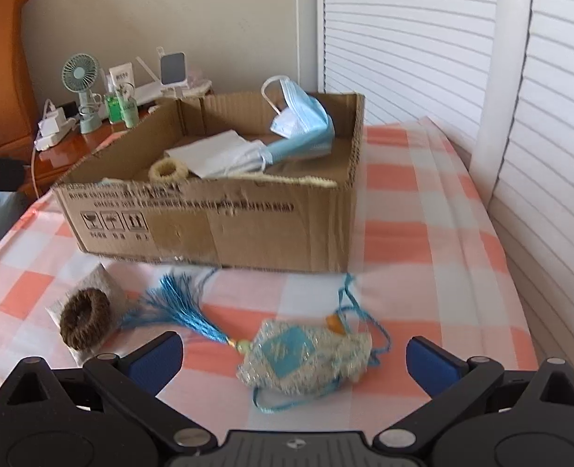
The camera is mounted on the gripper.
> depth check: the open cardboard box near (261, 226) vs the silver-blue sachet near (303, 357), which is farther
the open cardboard box
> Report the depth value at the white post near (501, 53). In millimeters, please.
285 millimeters
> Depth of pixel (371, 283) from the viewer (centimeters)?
24.7 centimeters
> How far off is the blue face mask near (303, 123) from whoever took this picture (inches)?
14.5 inches
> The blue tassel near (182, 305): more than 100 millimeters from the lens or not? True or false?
true
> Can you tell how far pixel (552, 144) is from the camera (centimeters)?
25.7 centimeters
